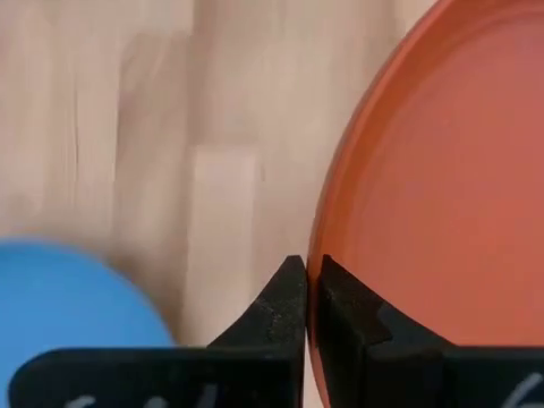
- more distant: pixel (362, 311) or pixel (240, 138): Pixel (240, 138).
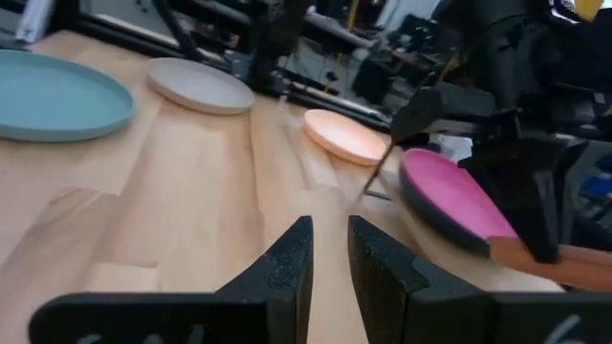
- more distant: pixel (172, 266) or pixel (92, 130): Pixel (92, 130).
